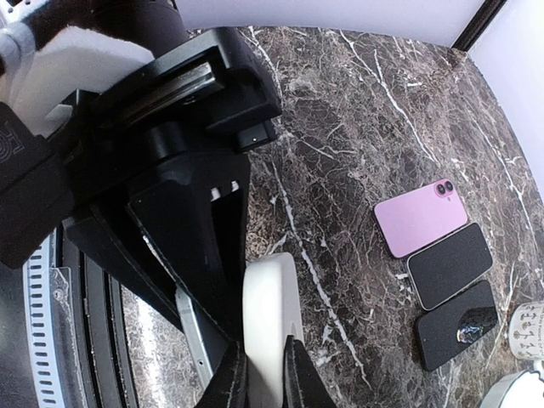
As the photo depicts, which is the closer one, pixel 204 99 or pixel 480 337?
pixel 204 99

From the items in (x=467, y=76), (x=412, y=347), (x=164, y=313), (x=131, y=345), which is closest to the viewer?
(x=164, y=313)

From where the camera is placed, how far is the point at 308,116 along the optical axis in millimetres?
363

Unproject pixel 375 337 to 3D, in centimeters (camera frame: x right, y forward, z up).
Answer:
(12.1, 27.8, -14.4)

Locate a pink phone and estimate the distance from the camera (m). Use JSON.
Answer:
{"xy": [422, 217], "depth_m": 0.326}

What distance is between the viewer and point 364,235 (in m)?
0.32

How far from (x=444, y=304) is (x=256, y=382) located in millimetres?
322

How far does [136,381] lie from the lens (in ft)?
0.77

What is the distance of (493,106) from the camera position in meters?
0.45

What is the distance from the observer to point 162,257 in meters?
0.09

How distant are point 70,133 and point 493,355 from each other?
48.7 cm

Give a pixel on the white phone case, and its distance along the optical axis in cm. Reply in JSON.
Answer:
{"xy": [272, 314], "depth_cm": 7.9}

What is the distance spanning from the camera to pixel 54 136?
0.07 meters

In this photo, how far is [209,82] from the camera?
7.0cm

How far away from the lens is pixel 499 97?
47.6 cm

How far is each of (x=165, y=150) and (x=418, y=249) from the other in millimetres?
328

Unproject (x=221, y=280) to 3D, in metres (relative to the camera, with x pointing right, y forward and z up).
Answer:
(-0.014, 0.093, -0.025)

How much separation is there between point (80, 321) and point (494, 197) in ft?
1.92

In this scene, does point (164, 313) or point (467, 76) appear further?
point (467, 76)
